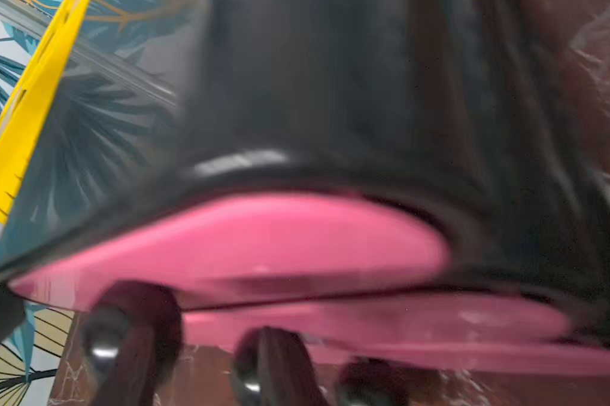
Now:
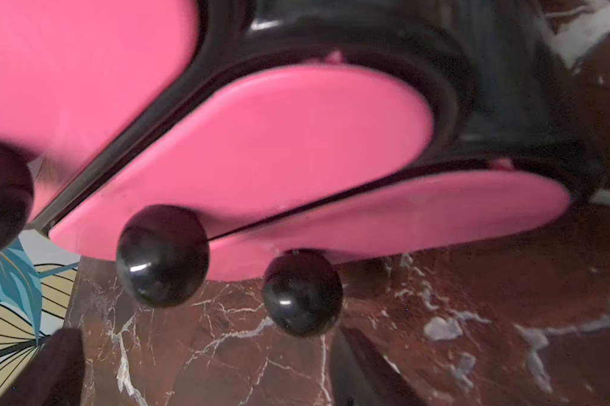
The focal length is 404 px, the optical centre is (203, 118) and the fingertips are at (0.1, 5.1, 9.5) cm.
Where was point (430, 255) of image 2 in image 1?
[487, 374]
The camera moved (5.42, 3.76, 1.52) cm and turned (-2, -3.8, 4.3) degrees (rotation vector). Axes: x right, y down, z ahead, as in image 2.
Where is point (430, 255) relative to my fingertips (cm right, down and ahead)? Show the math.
In image 1: (487, 374)
Lens distortion: small
Corrected for the turn = (487, 374) rotated by (2, 3.8, -4.3) degrees = (541, 344)
Parallax in x = 541 - 430 = 111 px
Pixels from centre = 541 - 203 = 338 px
Depth = (focal length · move right - pixels from centre · move ahead) / parallax = (404 · 5.42 - 338 · 1.52) / 111 = (2189.68 - 513.76) / 111 = 1675.92 / 111 = 15.1 cm
Right of the camera ≈ 8.5 cm
Down from the camera ≈ 4.8 cm
Offset = (right, down, depth) - fingertips = (8.5, 4.8, 15.1) - (0.1, 5.1, 9.5) = (8.4, -0.3, 5.6) cm
Between the fingers? no
